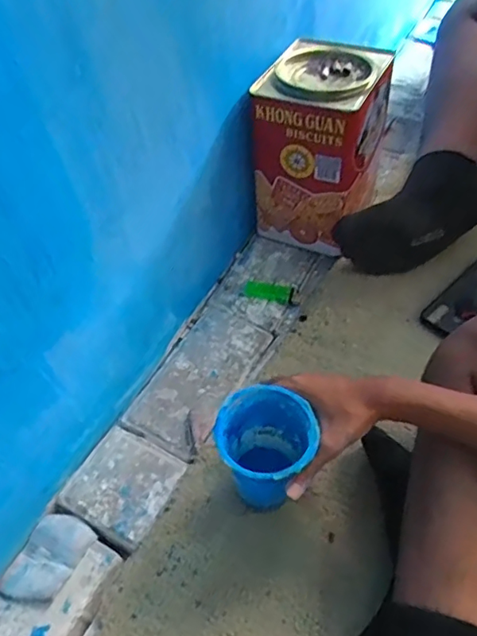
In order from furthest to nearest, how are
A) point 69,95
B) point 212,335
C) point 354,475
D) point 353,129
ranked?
point 212,335 → point 353,129 → point 354,475 → point 69,95

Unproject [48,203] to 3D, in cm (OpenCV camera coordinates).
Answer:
(-17.1, -10.3, 48.4)

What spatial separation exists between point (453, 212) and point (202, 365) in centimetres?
44.8

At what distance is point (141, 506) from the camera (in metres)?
0.607

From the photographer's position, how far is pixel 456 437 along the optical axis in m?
0.475

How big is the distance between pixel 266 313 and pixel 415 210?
0.287m

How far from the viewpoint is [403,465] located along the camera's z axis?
0.601 metres

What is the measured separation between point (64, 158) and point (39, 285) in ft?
0.385

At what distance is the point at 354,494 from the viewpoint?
0.590 metres

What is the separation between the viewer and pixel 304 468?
1.600ft

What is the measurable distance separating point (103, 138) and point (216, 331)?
0.331 meters

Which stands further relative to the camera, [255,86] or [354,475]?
[255,86]

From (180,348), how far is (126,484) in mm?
200

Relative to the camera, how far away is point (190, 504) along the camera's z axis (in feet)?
1.957

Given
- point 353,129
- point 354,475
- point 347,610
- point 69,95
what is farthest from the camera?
point 353,129

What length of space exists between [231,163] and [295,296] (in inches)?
8.19

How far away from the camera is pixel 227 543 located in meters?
0.571

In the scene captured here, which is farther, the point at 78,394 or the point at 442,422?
the point at 78,394

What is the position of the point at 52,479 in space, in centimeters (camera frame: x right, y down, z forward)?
(-21.2, 18.3, 62.2)

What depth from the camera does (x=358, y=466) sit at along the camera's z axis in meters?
0.605

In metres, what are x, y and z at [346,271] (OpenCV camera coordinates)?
(0.160, -0.069, 0.807)

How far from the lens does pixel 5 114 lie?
41.7 centimetres

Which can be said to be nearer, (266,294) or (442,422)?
(442,422)
